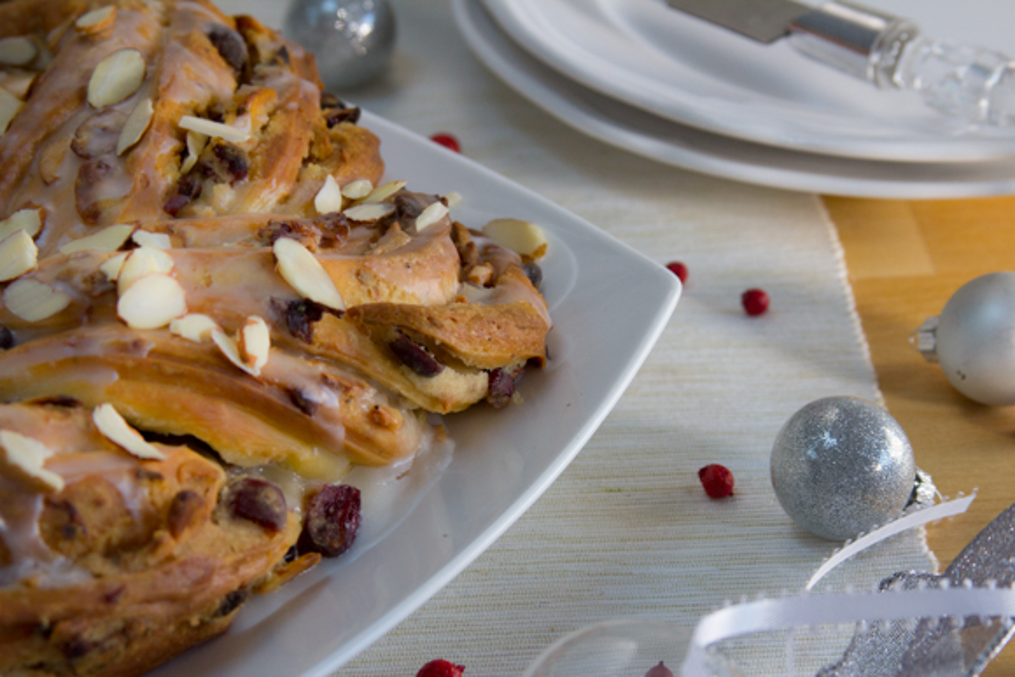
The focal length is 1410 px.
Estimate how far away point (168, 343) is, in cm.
26.4
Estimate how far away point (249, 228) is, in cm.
29.1
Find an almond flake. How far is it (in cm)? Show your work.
Pixel: (123, 432)
Edges: (95, 410), (165, 459)
Apparent size = sqrt((165 - 95)^2 + (459 - 410)^2) = 85 px
Actual size ≈ 1.5 cm
Distance = focal length * actual size / apparent size = 1410 * 1.5 / 85 = 24.9 cm
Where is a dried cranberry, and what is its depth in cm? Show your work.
Pixel: (331, 520)
Edges: (315, 551), (347, 485)
Apparent size = sqrt((347 - 315)^2 + (551 - 485)^2) = 73 px
Actual size ≈ 1.4 cm
Distance = focal length * actual size / apparent size = 1410 * 1.4 / 73 = 27.0 cm
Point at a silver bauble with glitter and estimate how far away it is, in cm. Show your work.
Pixel: (842, 467)
Edges: (772, 457), (914, 478)
Apparent size = sqrt((914 - 772)^2 + (478 - 457)^2) = 144 px
Actual size ≈ 3.0 cm
Distance = focal length * actual size / apparent size = 1410 * 3.0 / 144 = 29.4 cm
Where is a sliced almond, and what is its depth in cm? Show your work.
Pixel: (100, 240)
Edges: (60, 251), (132, 231)
Apparent size = sqrt((132 - 60)^2 + (251 - 231)^2) = 75 px
Actual size ≈ 1.5 cm
Distance = focal length * actual size / apparent size = 1410 * 1.5 / 75 = 28.2 cm
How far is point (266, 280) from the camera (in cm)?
27.8
